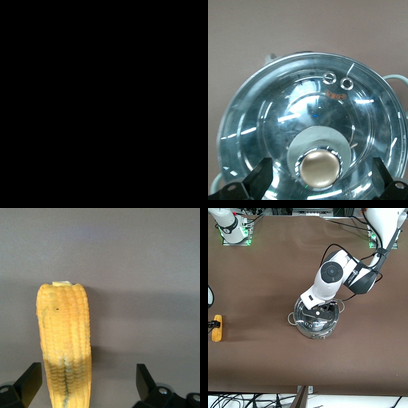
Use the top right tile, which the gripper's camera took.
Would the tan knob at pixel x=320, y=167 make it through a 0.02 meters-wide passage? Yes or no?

no

